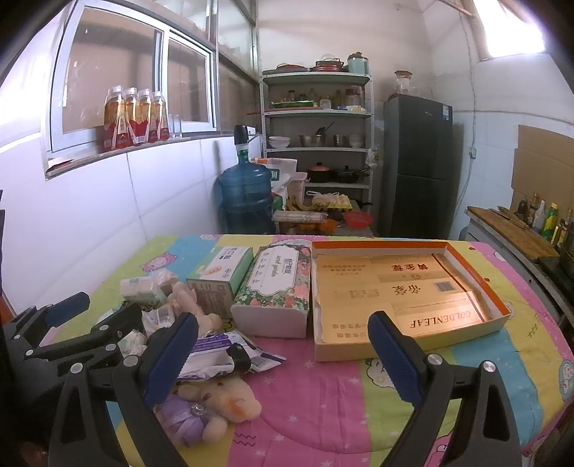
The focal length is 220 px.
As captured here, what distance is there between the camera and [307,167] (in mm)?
2145

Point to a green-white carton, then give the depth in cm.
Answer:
(220,276), 26.1 cm

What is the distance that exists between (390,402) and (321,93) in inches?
94.91

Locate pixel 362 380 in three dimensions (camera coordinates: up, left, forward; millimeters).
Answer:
(-136, -82, 192)

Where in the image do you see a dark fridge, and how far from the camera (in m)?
(416, 161), 1.540 m

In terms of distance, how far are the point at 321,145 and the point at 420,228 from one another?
4.076ft

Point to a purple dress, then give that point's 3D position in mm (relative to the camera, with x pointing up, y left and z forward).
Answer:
(182,420), at (-146, 88, 132)

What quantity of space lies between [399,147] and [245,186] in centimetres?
137.3

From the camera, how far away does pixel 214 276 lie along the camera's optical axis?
263 millimetres

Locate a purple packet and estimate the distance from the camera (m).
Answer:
[209, 342], 0.191 m

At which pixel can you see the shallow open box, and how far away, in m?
(401,294), 0.296 m

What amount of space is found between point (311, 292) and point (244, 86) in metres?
2.242

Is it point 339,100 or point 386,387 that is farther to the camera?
point 339,100

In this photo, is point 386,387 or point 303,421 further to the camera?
point 386,387

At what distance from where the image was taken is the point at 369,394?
17.6 cm

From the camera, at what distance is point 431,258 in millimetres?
378

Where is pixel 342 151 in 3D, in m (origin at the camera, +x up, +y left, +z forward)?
(1.020, -0.590, 2.050)

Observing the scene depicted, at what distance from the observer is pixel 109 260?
0.415m

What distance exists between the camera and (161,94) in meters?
0.517

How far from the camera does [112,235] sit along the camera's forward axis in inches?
16.64

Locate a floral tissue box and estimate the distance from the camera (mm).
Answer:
(276, 291), 245 mm

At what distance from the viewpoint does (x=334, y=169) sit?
211.2 cm
